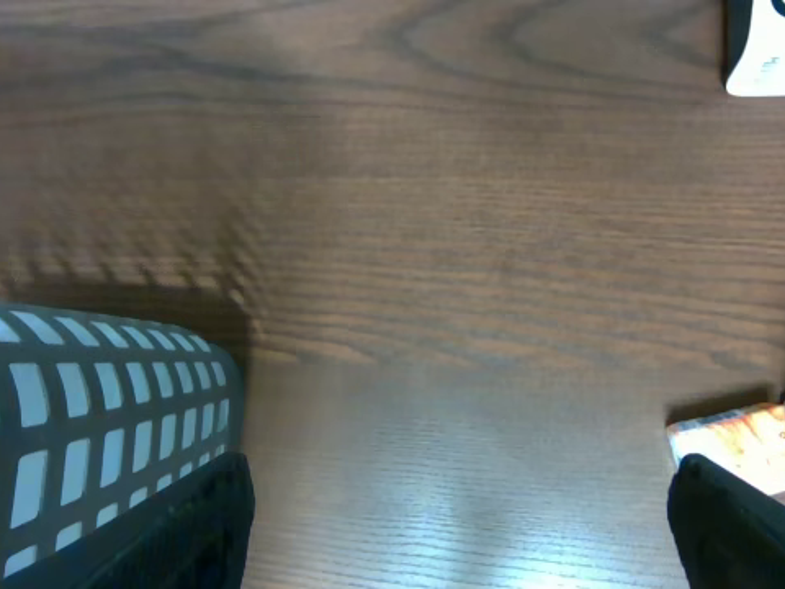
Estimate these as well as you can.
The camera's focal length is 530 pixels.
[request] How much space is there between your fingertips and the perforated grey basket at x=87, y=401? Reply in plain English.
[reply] Straight-line range from the fingertips to the perforated grey basket: 20.6 centimeters.
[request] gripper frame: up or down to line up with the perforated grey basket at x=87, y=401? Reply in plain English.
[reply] For pointing at the perforated grey basket at x=87, y=401, the required vertical shift in gripper coordinates is down.
